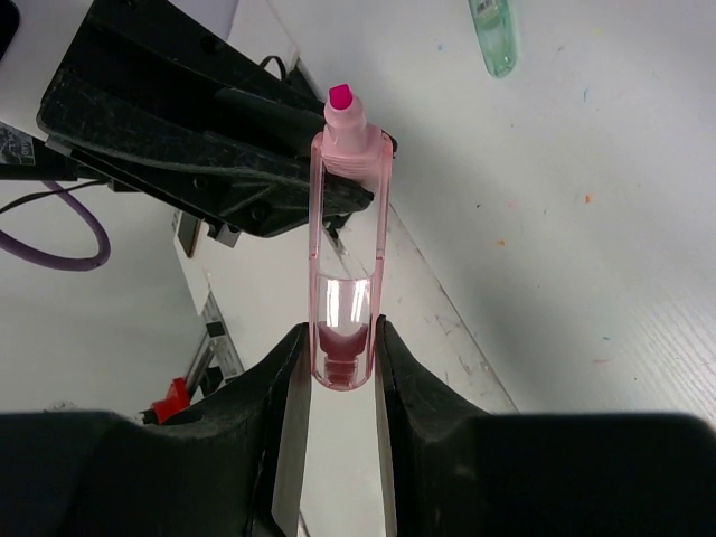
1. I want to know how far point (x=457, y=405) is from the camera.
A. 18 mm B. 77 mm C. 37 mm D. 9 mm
B
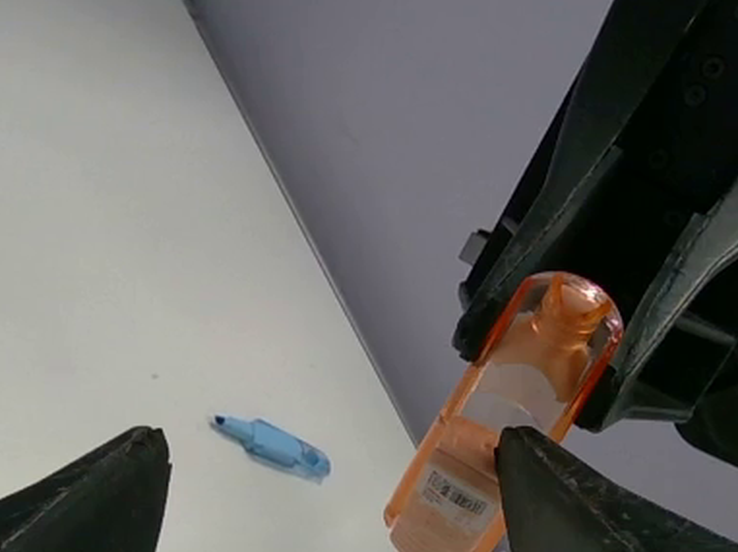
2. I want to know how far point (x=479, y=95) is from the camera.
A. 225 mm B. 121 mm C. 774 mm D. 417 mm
C
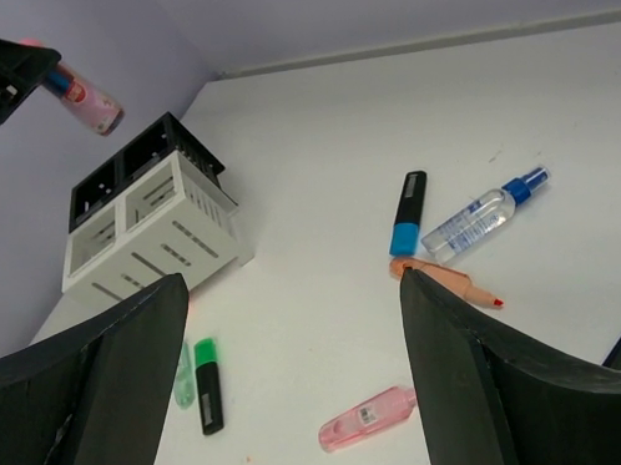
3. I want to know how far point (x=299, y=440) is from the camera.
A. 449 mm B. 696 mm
A
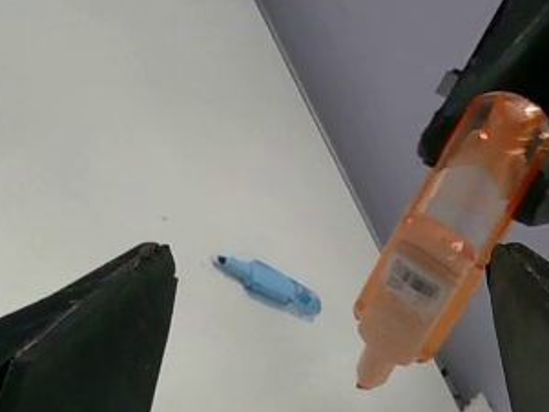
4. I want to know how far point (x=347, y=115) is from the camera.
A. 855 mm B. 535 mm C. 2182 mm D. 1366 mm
A
